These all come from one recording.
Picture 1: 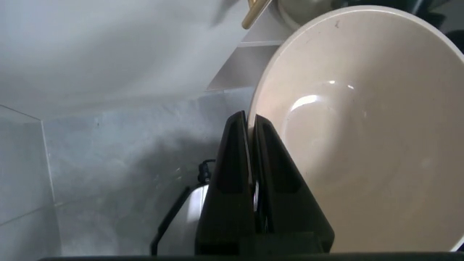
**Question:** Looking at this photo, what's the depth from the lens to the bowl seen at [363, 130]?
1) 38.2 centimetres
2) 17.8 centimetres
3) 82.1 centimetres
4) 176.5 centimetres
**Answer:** 2

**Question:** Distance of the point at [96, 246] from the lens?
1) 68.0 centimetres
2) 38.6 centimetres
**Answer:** 1

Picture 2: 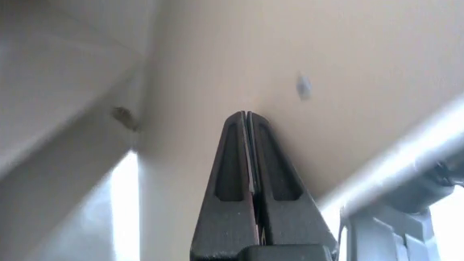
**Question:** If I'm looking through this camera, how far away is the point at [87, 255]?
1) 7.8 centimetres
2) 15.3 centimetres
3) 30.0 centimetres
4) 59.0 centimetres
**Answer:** 4

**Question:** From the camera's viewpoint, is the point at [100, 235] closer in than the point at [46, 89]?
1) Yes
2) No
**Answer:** 2

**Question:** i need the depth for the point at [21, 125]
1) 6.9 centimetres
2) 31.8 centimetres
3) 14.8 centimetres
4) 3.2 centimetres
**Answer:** 2

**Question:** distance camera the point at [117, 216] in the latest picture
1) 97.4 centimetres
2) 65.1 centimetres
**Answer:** 2

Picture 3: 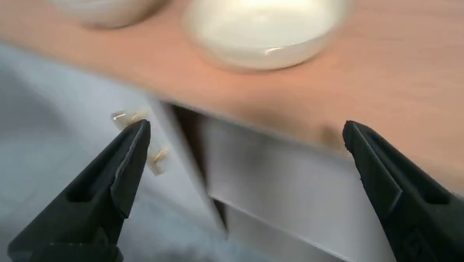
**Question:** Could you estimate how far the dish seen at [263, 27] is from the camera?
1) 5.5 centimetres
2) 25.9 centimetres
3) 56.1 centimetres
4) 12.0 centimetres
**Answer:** 2

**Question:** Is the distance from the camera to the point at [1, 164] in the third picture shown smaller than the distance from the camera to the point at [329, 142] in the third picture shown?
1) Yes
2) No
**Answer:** 2

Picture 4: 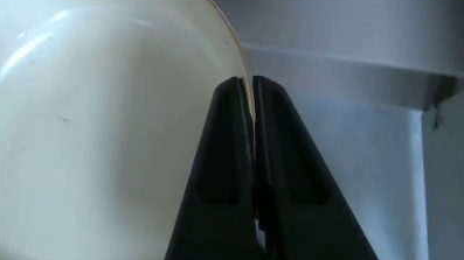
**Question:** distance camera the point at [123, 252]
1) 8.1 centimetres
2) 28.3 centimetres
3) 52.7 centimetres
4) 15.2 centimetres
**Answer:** 4

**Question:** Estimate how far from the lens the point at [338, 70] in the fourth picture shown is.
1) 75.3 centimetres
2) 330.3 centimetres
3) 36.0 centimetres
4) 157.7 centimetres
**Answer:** 1

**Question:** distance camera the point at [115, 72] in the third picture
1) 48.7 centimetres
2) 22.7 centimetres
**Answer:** 2

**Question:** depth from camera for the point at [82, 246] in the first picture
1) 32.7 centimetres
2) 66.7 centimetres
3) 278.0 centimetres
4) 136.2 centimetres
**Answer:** 2

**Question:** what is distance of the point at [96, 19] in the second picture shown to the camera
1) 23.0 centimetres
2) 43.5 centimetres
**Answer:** 2

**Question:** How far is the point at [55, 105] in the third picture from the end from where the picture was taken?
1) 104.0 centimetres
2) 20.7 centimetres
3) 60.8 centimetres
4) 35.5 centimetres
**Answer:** 4

